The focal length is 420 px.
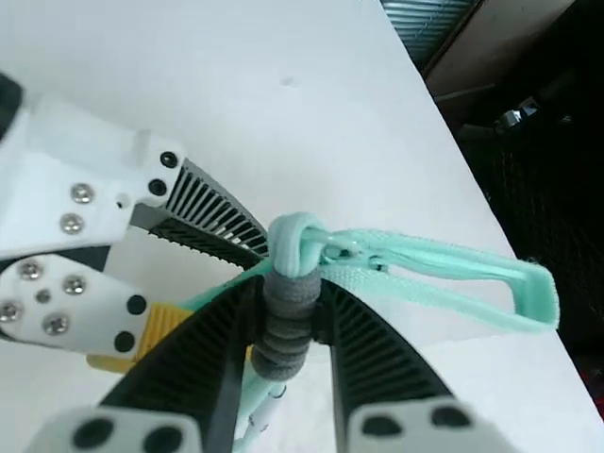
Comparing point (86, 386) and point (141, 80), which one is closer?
point (86, 386)

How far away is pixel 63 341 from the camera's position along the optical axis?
0.356 feet

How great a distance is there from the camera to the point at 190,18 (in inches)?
16.15

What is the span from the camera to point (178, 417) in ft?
0.253

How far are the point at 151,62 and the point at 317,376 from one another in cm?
30.1

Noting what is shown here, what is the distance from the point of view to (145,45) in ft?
1.241

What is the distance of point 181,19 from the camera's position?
40.5 centimetres

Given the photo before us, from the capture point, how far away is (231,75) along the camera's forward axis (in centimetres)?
40.7

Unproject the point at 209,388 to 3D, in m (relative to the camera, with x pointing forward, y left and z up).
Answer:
(0.086, 0.021, -0.033)

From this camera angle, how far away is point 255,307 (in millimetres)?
121

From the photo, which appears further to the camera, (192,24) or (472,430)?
(192,24)

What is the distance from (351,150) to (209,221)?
12.13 inches

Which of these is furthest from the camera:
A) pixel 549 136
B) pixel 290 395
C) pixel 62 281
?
pixel 549 136

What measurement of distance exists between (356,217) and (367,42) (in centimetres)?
23.2

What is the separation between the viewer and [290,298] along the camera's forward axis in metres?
0.119

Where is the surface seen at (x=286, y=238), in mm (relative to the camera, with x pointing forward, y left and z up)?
(119, 7, -3)

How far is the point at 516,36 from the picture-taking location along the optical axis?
1001 mm

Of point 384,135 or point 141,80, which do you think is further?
point 384,135

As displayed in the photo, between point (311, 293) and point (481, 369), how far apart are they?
0.338 metres

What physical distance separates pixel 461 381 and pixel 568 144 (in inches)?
18.10

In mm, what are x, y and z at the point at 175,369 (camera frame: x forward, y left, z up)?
(91, 29, -30)

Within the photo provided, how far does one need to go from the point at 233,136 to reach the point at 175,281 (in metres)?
0.143

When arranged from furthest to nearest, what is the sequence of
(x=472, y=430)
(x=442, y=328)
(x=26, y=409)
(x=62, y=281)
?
(x=442, y=328) → (x=26, y=409) → (x=62, y=281) → (x=472, y=430)
